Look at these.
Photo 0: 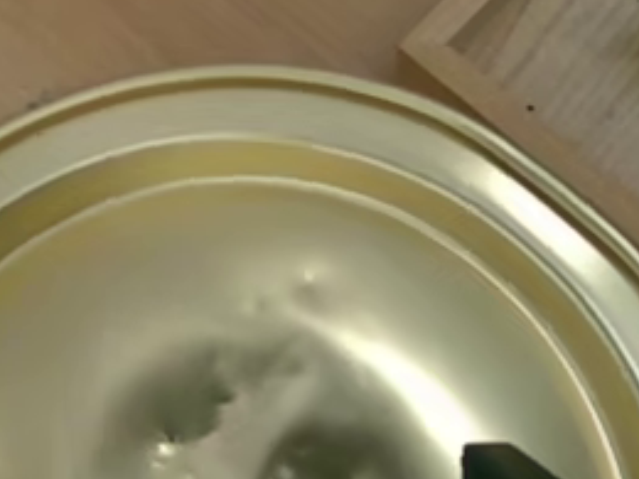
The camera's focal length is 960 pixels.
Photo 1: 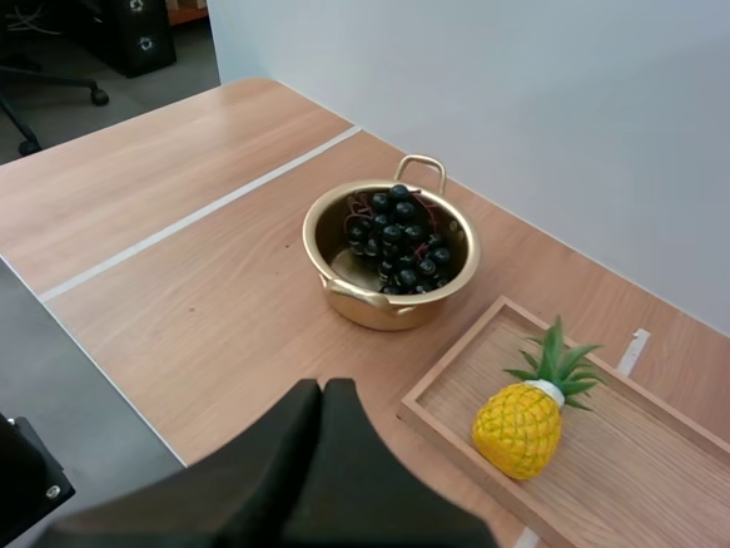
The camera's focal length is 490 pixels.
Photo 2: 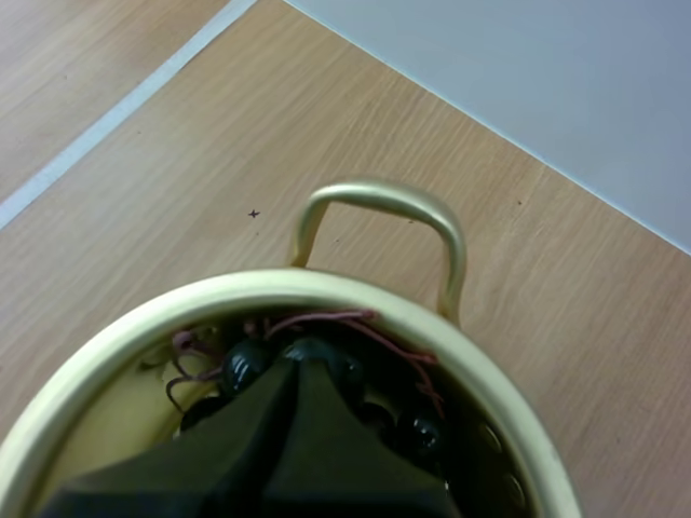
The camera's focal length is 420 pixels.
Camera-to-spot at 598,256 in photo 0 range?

It's roughly 15.9 cm from the lens.

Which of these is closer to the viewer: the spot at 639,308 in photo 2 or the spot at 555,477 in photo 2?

That's the spot at 555,477 in photo 2.

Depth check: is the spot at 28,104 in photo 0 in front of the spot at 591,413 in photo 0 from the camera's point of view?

No.

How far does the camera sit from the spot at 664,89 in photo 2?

22.6 cm.

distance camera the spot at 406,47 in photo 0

I'd say 22.2 cm.

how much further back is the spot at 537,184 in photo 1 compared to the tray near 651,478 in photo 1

Something like 17.7 cm.

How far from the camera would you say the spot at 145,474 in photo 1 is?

The spot at 145,474 in photo 1 sits about 102.7 cm away.

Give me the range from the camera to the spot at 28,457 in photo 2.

The camera is 11.5 cm from the spot at 28,457 in photo 2.

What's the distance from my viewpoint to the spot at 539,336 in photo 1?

Estimated at 45.6 cm.

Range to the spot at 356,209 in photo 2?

It's about 21.2 cm away.

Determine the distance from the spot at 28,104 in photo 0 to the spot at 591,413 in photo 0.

Close to 16.5 cm.

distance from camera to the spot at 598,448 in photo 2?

The camera is 17.4 cm from the spot at 598,448 in photo 2.

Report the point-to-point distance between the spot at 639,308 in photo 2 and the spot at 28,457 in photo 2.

Straight line: 23.7 cm.

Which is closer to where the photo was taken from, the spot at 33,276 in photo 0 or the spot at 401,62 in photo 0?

Going with the spot at 33,276 in photo 0.

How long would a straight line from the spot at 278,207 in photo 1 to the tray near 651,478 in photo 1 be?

Around 44.9 cm.

